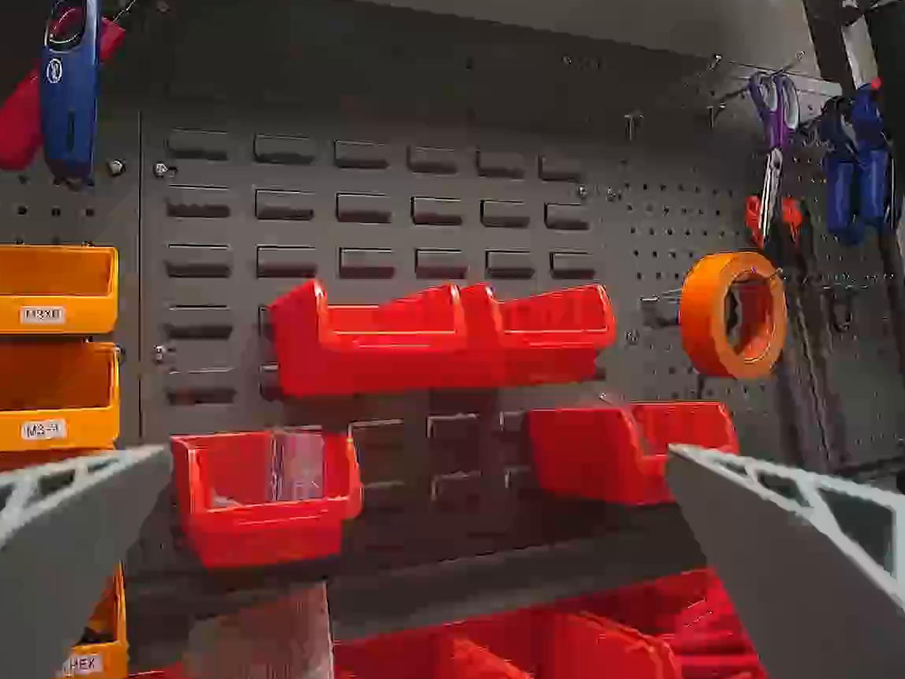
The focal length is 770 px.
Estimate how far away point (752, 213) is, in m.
0.867
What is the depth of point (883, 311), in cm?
94.7
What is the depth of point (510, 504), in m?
0.686
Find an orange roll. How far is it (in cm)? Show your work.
Pixel: (708, 331)
Edge pixels: (733, 252), (733, 378)
Size in the image = 378 − 252 = 126 px
Physical size ≈ 11.3 cm
Distance = focal length × physical size ÷ size in the image = 770 × 11.3 ÷ 126 = 69.1 cm
